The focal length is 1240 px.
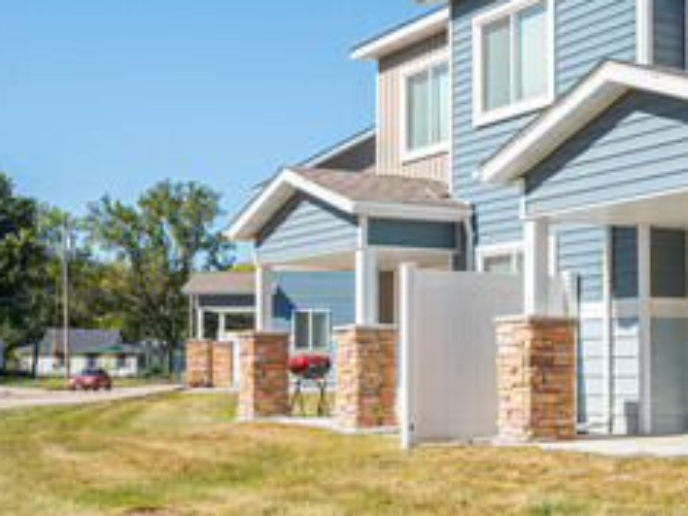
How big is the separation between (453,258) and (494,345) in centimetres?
315

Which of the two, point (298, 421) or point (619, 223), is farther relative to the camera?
point (298, 421)

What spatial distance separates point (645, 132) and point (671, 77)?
79 cm

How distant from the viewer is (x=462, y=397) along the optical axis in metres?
13.8

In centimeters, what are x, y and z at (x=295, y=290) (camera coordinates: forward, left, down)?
(2748, 99, 70)

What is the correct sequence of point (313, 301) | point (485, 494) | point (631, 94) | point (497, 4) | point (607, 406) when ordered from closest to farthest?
point (485, 494) < point (631, 94) < point (607, 406) < point (497, 4) < point (313, 301)

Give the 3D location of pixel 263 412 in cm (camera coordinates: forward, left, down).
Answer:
(1842, 113, 225)

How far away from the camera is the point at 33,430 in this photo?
813 inches

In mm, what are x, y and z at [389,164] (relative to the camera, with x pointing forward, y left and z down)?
(19581, -736, -1463)

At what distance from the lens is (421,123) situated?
62.3ft

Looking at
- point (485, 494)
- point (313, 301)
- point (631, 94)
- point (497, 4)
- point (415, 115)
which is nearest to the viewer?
point (485, 494)

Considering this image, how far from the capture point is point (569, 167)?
12433 mm

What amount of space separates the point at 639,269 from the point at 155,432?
24.5 feet

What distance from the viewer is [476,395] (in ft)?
45.7

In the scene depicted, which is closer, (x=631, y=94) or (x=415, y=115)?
(x=631, y=94)

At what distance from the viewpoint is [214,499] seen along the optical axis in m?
9.78

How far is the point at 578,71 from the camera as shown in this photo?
14.6 metres

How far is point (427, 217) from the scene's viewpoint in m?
16.7

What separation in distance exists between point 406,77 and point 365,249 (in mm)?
4130

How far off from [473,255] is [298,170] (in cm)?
283

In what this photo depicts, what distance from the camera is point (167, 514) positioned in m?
9.17

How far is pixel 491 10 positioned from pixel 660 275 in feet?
15.4

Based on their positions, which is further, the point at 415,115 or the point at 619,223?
the point at 415,115
